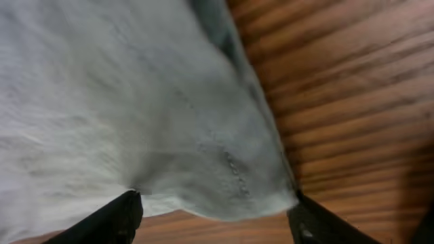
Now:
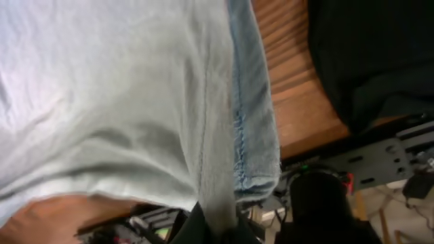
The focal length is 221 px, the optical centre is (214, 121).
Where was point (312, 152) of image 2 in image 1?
out of view
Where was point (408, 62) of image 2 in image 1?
out of view
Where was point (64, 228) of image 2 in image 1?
out of view
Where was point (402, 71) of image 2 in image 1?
out of view
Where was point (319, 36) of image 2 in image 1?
out of view
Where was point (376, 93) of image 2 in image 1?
out of view
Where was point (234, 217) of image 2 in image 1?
on the gripper
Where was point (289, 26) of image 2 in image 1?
[414, 146]
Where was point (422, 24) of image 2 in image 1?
out of view
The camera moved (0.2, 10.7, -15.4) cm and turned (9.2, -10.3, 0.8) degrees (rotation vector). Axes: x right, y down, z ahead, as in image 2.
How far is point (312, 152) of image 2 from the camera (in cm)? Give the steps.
Match in image 1: out of view, so can't triangulate
Depth ≈ 28.8 cm
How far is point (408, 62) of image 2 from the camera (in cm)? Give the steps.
Match in image 1: out of view, so can't triangulate
Depth ≈ 20.2 cm
